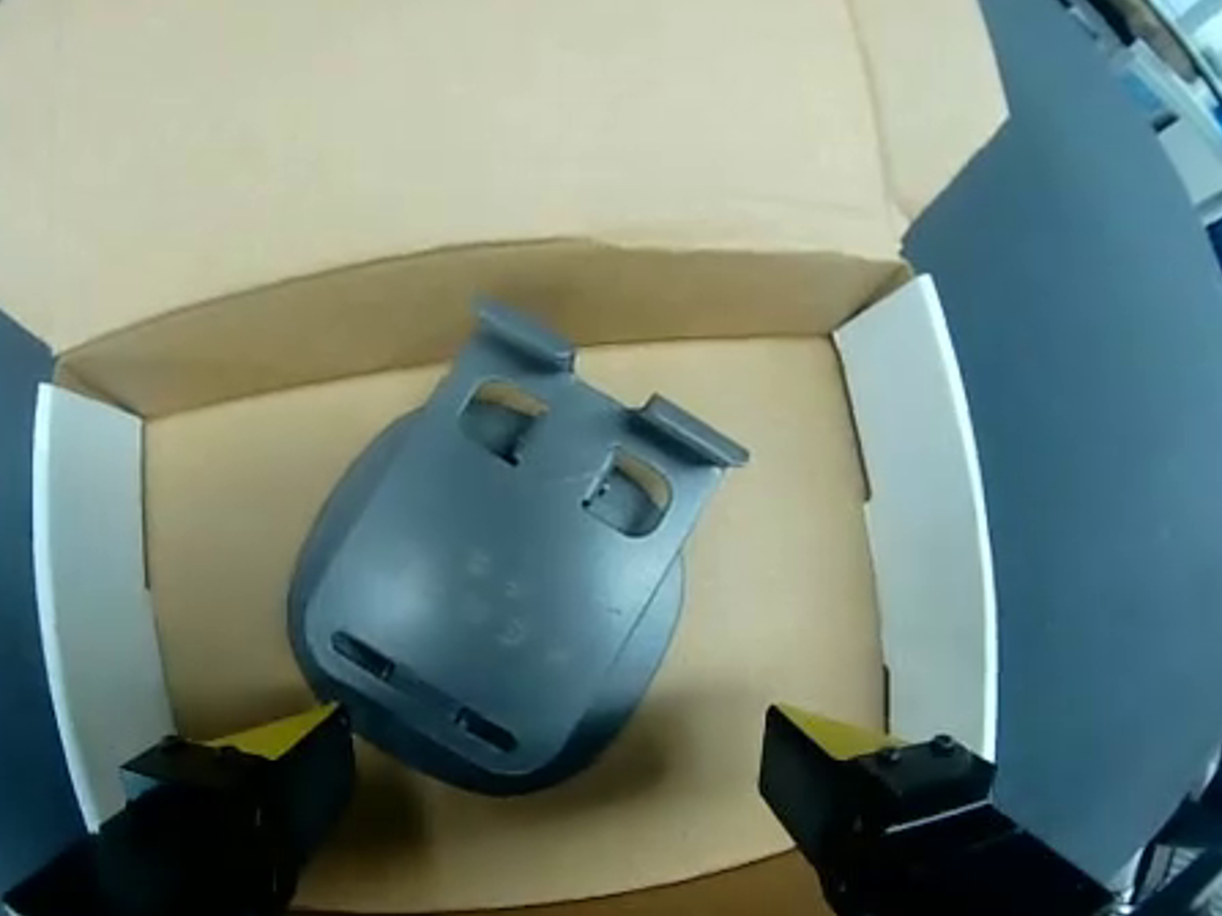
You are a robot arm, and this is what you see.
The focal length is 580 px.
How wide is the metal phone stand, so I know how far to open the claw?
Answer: 8.5 cm.
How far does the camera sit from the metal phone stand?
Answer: 11.5 cm.
